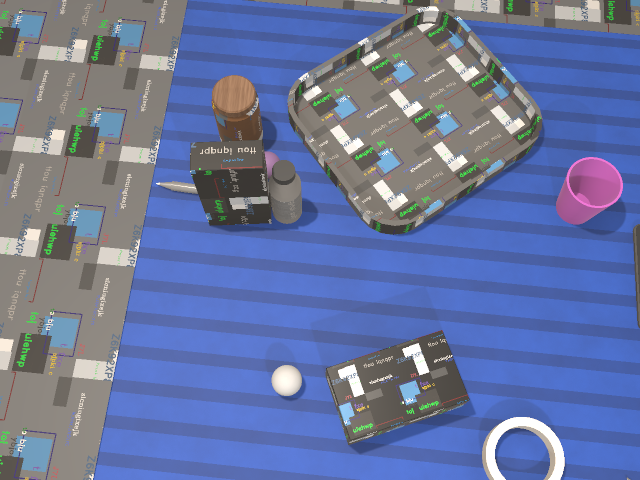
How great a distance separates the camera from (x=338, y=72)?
1.177 meters

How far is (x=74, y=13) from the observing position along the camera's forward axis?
7.018 feet

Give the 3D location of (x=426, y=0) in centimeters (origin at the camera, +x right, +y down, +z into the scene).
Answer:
(30.1, -67.6, 215.9)

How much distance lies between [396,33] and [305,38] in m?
0.143

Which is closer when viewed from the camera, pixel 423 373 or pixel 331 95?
pixel 423 373

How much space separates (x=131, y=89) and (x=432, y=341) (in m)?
1.370

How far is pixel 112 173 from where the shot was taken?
1.968m

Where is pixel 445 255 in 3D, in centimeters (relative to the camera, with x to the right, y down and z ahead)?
(17.7, 2.2, 107.7)

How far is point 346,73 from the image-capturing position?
117.6 cm

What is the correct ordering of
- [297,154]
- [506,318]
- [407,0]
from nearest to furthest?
1. [506,318]
2. [297,154]
3. [407,0]

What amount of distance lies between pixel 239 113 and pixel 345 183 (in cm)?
17.7

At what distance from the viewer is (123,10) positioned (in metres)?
2.143

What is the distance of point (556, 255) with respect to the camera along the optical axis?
3.536 ft

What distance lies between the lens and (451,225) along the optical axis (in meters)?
1.093

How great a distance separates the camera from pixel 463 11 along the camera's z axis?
214.6 centimetres

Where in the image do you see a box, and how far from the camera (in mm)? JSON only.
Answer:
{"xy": [396, 387], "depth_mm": 953}

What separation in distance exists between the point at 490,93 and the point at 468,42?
0.088m

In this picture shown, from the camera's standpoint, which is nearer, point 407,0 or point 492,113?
point 492,113
